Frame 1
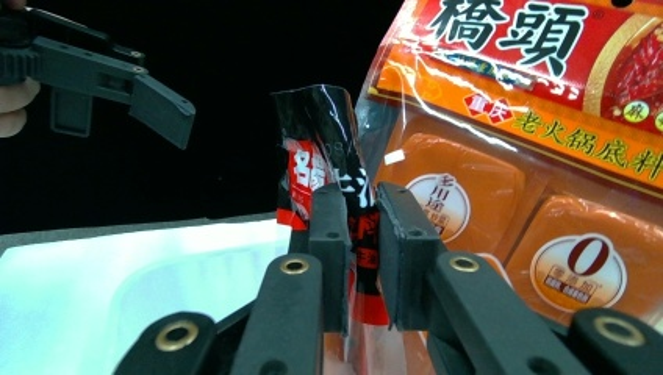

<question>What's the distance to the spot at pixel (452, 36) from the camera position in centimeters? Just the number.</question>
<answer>16.6</answer>
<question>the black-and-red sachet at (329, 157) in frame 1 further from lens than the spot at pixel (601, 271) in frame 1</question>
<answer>No</answer>
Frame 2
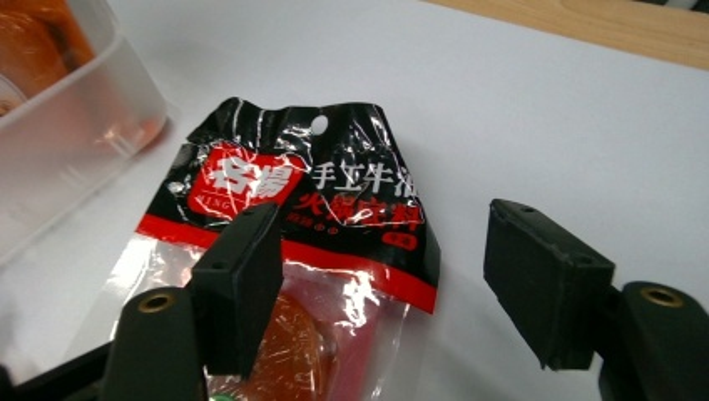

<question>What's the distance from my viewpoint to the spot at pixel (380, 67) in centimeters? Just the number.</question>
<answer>19.5</answer>
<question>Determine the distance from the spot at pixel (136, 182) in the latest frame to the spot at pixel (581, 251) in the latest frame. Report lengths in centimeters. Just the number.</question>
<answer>19.1</answer>
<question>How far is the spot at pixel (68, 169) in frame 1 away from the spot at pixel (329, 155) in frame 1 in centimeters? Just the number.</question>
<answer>103.7</answer>
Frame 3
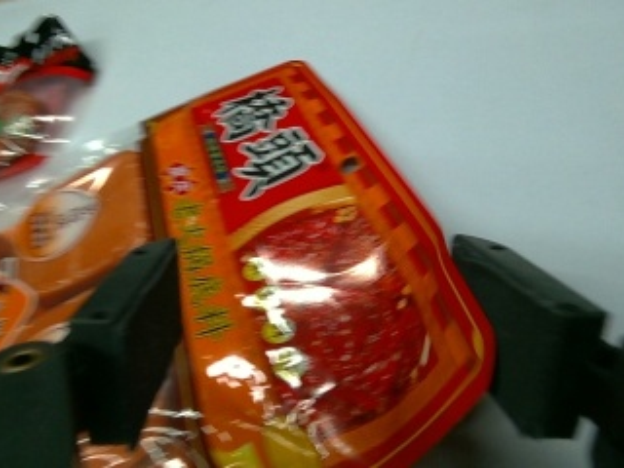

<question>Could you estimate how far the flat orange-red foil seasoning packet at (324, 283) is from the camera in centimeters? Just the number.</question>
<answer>12.9</answer>
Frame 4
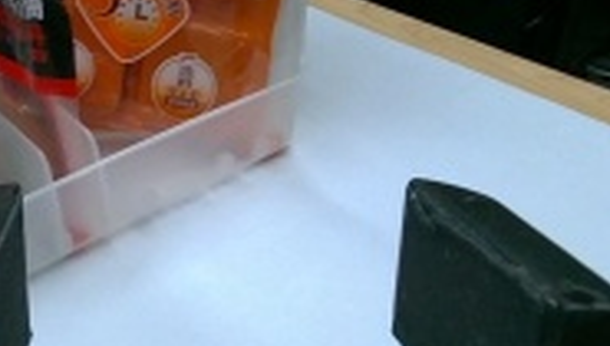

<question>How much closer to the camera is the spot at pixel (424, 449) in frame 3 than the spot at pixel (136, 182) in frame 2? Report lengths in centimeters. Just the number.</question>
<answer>8.3</answer>
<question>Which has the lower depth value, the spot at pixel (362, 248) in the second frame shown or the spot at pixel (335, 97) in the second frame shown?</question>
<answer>spot at pixel (362, 248) in the second frame shown</answer>
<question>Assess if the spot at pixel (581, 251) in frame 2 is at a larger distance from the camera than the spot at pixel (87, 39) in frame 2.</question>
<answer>No</answer>
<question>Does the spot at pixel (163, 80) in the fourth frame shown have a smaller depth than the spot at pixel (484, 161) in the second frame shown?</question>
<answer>No</answer>
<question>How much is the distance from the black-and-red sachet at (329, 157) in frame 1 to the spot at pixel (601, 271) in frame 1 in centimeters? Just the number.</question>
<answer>13.0</answer>
